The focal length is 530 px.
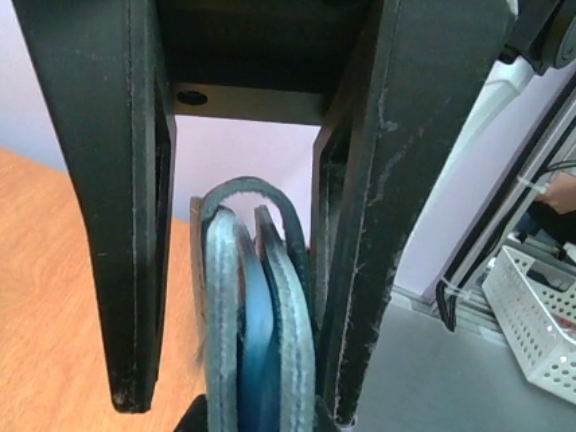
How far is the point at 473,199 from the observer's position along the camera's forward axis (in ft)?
2.451

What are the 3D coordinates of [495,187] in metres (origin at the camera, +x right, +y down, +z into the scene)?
(0.283, -0.038, 0.738)

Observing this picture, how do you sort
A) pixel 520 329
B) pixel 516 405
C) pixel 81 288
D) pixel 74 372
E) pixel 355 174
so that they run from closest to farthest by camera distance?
pixel 355 174
pixel 74 372
pixel 81 288
pixel 516 405
pixel 520 329

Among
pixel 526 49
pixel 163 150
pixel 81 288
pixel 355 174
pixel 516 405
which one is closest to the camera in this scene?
pixel 355 174

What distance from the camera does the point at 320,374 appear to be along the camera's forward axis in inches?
3.73

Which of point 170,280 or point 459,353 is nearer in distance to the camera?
point 170,280

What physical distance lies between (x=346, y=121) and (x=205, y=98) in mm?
40

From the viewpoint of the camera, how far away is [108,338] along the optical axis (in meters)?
0.086

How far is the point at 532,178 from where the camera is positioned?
0.714 metres

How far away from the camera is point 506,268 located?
87.4 centimetres

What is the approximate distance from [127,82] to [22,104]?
0.682m

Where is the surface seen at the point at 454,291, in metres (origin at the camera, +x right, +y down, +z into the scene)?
(0.243, 0.111, 0.784)

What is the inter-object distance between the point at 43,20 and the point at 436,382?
0.624m

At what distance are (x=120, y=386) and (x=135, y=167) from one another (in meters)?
0.038

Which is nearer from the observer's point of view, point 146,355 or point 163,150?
point 146,355

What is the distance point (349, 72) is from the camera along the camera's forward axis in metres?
0.109

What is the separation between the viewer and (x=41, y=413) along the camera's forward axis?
14.31 inches

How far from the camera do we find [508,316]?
0.809 meters

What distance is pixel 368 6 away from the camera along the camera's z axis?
9.5 centimetres

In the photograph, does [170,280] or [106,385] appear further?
[170,280]

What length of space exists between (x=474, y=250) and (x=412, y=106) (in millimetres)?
720

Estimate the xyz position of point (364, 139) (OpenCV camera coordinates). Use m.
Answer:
(0.012, -0.012, 0.084)
